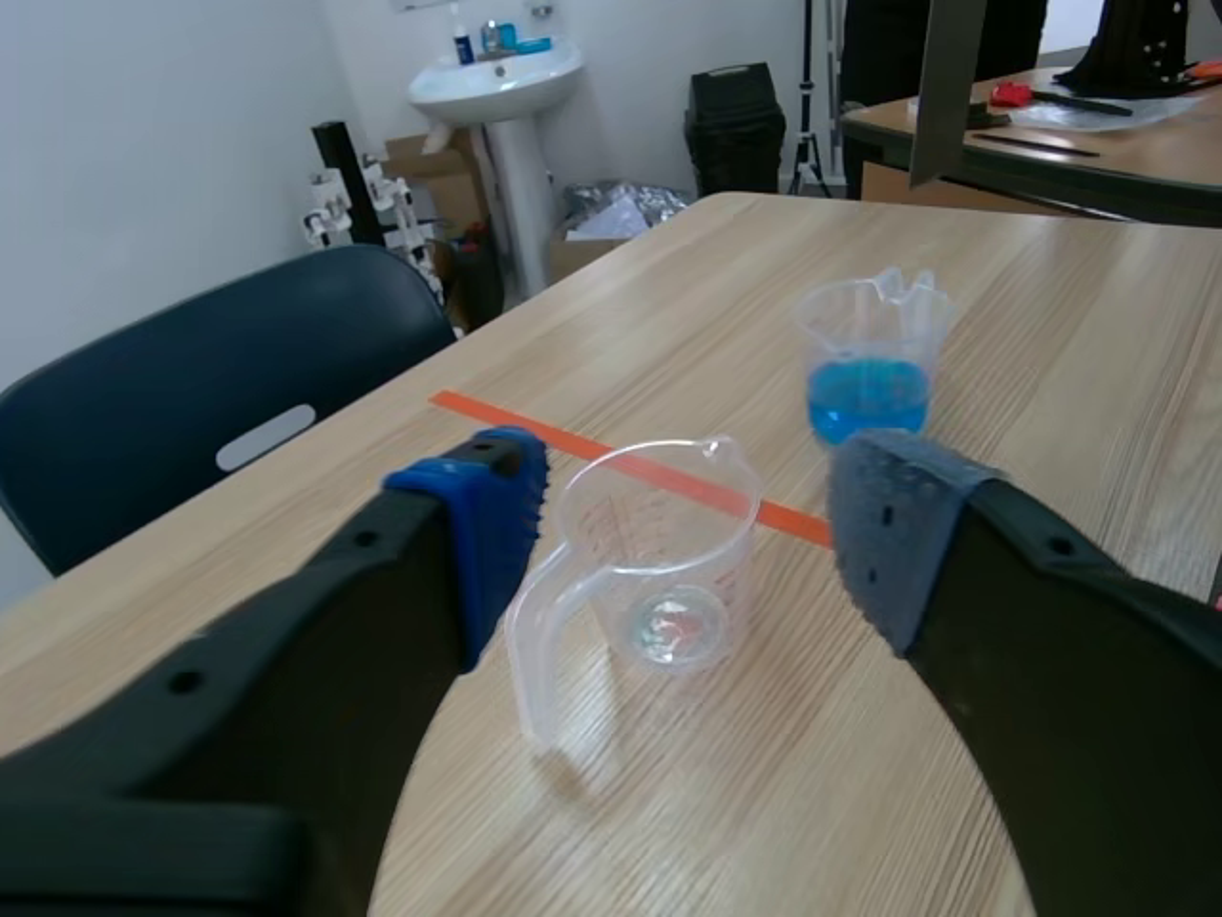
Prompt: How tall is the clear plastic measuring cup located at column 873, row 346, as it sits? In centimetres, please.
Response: It stands 8.7 cm high.

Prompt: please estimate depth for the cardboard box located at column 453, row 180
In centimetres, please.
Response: Roughly 253.3 cm from the viewpoint.

